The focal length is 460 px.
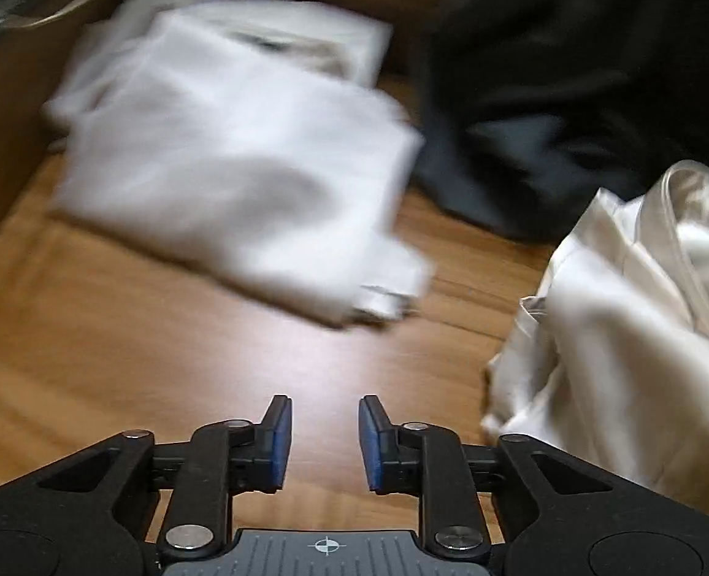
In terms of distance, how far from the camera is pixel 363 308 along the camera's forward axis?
0.892 ft

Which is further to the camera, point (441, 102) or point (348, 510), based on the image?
point (441, 102)

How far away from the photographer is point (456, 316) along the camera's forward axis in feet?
0.970

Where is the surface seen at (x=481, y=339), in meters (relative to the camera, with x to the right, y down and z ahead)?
(0.082, 0.033, 0.291)

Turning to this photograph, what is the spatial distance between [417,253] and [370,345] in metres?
0.077

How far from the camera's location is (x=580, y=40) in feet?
0.925

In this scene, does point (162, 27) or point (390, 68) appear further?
point (390, 68)

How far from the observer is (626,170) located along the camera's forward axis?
33.9 centimetres

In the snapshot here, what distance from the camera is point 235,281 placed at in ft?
0.889

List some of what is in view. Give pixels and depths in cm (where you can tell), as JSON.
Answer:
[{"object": "cream satin shirt", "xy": [657, 333]}, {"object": "folded white garment", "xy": [233, 154], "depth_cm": 25.8}, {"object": "wooden table", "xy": [160, 333], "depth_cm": 25.7}]

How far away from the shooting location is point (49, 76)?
27.5 cm

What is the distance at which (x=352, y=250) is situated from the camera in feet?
0.873

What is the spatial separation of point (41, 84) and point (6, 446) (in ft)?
0.866

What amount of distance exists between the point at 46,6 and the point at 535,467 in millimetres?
400

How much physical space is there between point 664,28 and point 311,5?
11.64 inches

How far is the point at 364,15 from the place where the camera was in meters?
0.356

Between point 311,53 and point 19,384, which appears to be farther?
point 311,53

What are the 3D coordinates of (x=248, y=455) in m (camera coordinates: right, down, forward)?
(-0.022, 0.036, 0.093)
